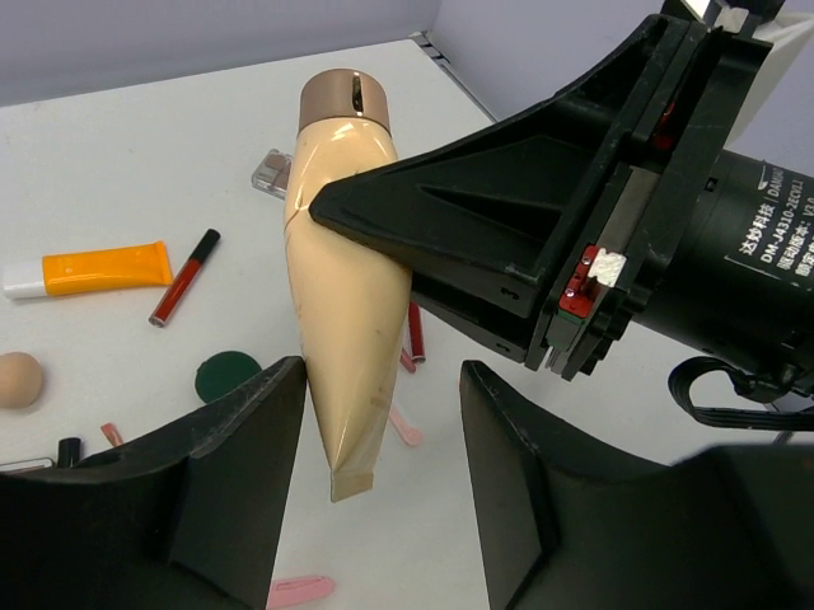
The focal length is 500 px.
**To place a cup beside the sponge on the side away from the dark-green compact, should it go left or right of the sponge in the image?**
Left

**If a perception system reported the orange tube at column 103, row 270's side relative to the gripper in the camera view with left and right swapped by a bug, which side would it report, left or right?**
Right

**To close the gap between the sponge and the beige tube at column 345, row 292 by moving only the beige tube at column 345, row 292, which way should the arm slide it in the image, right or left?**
Left

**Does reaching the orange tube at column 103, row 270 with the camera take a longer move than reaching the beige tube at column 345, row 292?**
Yes

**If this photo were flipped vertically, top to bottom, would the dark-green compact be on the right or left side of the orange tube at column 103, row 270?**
Right

